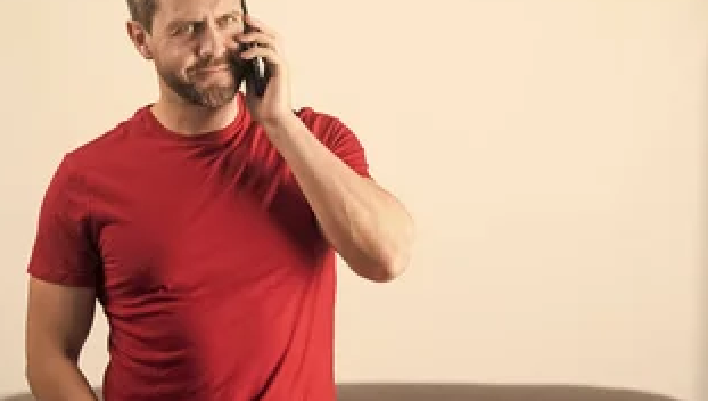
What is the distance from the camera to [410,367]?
4745 millimetres

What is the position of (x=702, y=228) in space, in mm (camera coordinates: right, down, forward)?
(944, 77, 4744)

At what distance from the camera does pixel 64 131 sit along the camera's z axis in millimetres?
4715

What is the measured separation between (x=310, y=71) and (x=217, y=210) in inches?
96.3

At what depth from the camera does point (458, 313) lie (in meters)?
4.74

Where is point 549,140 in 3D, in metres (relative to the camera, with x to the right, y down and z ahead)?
(0.53, -0.16, 4.74)

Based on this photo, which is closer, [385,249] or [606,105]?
[385,249]

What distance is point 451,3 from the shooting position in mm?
4718

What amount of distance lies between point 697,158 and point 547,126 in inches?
16.4

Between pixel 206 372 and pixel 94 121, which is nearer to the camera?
pixel 206 372

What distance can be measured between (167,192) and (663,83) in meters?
2.66

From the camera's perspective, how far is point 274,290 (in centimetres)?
228

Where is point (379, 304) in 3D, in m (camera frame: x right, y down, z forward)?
(0.07, 0.28, 4.74)

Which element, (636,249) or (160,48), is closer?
(160,48)

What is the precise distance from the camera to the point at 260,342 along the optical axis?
226 cm

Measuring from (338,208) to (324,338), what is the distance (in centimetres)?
20

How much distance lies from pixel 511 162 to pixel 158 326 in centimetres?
257

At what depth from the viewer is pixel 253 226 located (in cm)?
229

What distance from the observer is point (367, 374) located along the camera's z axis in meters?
4.75

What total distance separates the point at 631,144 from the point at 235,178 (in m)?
2.59

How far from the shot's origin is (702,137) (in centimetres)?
473
